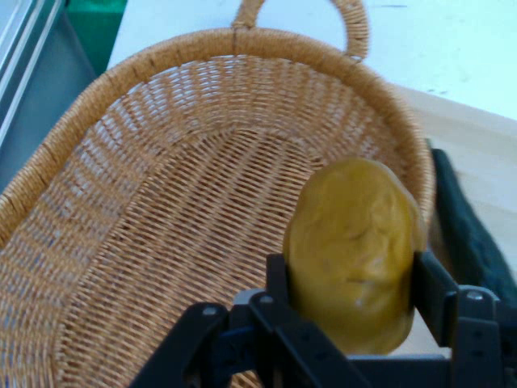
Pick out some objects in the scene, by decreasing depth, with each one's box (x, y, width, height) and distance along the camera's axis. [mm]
1. green object: [67, 0, 60, 75], 739 mm
2. gray metal container: [0, 0, 95, 191], 667 mm
3. wooden cutting board: [394, 86, 123, 270], 415 mm
4. brown wicker basket: [0, 0, 434, 387], 405 mm
5. dark green cucumber: [432, 149, 85, 157], 334 mm

